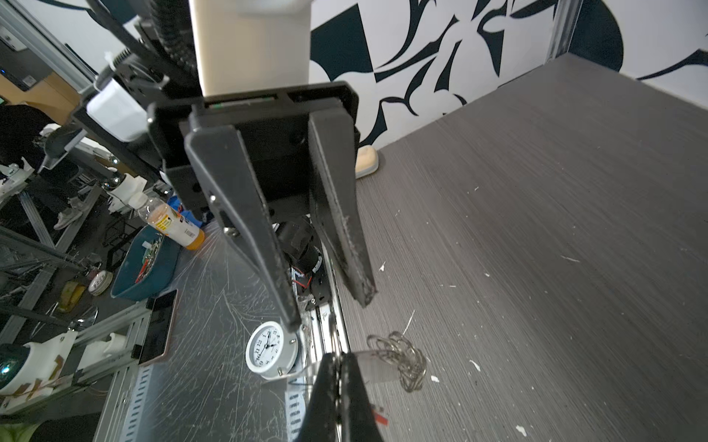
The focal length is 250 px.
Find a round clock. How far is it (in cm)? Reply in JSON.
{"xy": [271, 348], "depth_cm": 43.6}
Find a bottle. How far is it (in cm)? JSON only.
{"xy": [156, 212], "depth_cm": 64.9}
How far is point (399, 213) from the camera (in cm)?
54.5
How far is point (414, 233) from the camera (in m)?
0.503
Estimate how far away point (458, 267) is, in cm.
43.6
